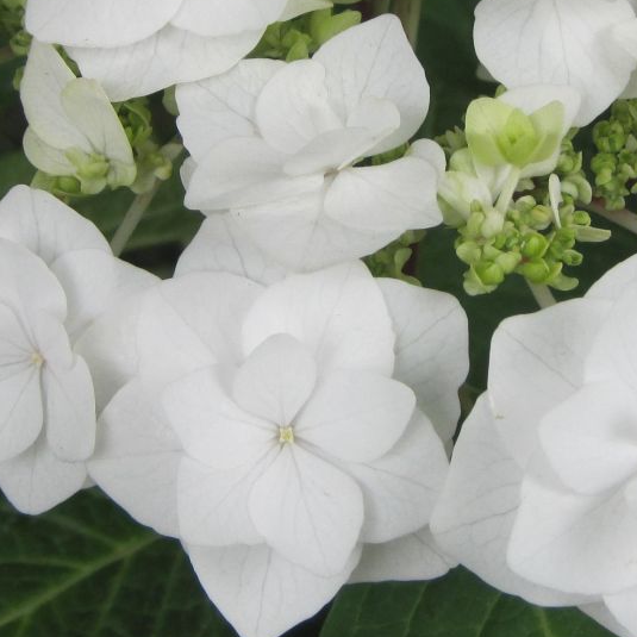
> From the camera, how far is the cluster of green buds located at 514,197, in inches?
Roughly 11.5 inches from the viewpoint.
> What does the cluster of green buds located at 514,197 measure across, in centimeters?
1.9 centimeters wide.
